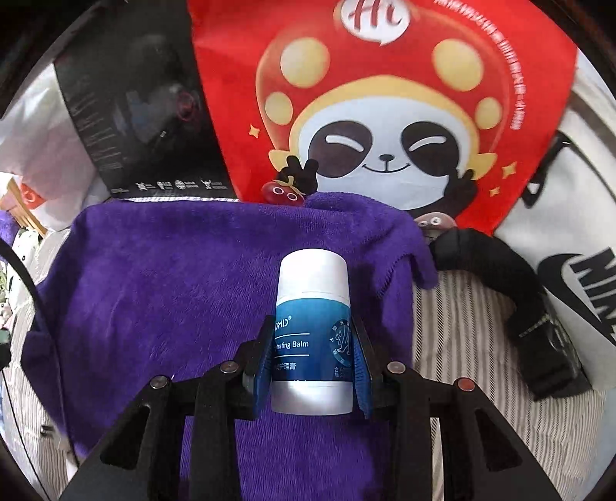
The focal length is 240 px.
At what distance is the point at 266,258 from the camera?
16.3 centimetres

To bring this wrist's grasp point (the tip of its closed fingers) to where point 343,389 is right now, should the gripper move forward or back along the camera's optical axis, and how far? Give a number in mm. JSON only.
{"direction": "back", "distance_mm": 45}

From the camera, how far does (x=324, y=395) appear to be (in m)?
0.08

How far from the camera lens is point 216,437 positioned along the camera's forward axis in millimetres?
46

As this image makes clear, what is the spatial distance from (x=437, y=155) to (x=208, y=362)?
18.8 cm

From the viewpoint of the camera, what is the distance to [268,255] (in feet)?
0.53

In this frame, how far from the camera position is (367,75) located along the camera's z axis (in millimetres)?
90

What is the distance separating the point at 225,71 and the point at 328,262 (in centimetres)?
12.6

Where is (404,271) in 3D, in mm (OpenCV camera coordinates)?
(51, 5, 123)

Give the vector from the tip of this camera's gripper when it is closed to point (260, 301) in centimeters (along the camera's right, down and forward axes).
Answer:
(-3.5, -1.1, 2.0)

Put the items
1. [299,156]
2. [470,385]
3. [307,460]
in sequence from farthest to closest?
1. [299,156]
2. [307,460]
3. [470,385]

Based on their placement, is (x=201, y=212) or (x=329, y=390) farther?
(x=201, y=212)

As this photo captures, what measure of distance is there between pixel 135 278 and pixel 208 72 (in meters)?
0.17

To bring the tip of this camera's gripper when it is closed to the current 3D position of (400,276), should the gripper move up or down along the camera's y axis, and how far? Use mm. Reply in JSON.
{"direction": "up", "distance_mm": 28}

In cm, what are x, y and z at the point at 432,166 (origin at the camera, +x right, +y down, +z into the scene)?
(7.5, -5.9, 12.5)

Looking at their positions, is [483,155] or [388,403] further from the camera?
[483,155]

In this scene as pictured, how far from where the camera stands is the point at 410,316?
0.11 metres

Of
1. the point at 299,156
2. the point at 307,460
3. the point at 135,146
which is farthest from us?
the point at 135,146

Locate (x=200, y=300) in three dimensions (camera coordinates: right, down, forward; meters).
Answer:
(-0.079, 0.027, 0.150)

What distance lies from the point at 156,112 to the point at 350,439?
0.877ft

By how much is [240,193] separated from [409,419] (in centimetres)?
18.6

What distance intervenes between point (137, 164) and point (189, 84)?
0.12 meters

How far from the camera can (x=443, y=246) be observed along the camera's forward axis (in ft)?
0.50

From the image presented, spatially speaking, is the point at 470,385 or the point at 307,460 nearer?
the point at 470,385

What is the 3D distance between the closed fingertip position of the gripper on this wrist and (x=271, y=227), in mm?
68

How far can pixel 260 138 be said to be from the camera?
134 millimetres

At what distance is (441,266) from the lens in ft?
0.48
